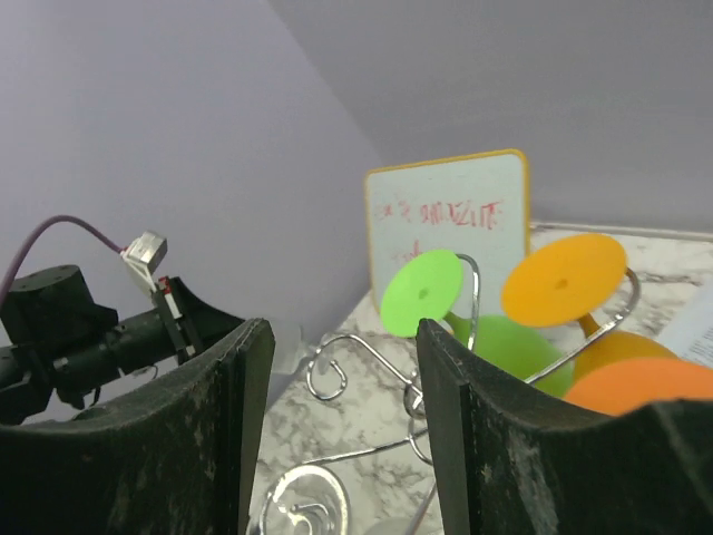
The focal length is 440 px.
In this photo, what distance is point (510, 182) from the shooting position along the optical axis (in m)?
0.58

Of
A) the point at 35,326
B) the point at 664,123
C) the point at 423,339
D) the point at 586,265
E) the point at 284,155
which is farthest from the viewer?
the point at 284,155

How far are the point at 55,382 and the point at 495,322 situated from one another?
418 mm

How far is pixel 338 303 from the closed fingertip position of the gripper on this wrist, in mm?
854

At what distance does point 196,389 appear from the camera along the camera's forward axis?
85 millimetres

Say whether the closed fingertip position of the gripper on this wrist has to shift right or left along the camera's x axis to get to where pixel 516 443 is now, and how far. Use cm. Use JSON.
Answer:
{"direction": "right", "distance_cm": 2.5}

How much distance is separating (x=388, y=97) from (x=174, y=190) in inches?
16.82

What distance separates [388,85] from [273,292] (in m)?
0.46

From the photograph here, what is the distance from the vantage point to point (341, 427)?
0.74m

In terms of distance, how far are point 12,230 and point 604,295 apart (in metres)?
0.77

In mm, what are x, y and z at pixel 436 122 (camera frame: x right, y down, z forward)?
(138, -270, 792)

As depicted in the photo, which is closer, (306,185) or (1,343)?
(1,343)

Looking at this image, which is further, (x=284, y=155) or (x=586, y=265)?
(x=284, y=155)

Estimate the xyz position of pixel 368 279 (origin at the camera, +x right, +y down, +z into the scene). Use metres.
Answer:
(0.020, 0.020, 1.039)

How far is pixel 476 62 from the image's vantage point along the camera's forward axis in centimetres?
63.7

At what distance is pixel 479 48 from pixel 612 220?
0.35m

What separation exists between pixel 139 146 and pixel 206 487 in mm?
767

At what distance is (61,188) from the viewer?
2.205 ft

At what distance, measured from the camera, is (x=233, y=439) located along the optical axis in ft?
0.34

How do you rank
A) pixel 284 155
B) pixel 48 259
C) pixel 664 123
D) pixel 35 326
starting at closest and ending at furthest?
pixel 35 326 < pixel 664 123 < pixel 48 259 < pixel 284 155

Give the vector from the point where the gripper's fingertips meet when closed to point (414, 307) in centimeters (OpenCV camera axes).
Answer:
(4.6, 0.7, 16.8)

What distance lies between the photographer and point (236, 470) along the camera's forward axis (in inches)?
4.14

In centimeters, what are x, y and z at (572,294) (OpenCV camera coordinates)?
(11.9, 1.4, 24.4)

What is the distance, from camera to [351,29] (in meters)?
0.74

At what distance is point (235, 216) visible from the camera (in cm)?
83.8

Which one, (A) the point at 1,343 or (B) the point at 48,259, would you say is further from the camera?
(B) the point at 48,259

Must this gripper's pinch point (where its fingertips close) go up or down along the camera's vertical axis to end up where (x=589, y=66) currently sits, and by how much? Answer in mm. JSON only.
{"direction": "up", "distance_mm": 273}
